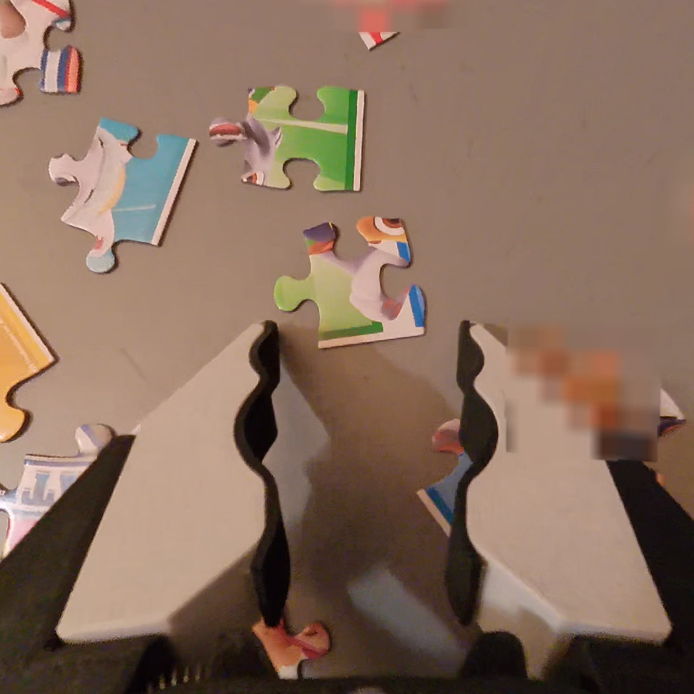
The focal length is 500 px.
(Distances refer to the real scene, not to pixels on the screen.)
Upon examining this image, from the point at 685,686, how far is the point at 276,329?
0.392 ft

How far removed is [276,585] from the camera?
72 millimetres

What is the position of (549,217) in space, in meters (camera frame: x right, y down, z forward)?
(0.066, -0.041, 0.162)

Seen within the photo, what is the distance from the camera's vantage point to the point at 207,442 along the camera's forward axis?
0.091 meters

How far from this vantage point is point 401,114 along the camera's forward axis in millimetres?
173

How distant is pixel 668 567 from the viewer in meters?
0.065

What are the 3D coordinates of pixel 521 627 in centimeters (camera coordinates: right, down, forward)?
(2.4, 3.8, 6.4)

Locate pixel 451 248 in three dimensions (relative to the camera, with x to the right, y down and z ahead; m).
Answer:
(0.034, -0.031, 0.161)

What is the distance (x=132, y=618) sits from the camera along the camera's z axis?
63mm

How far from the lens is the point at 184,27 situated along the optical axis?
0.605 ft

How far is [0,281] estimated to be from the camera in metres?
0.166

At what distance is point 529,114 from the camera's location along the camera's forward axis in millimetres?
170

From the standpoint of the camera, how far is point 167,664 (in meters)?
0.061
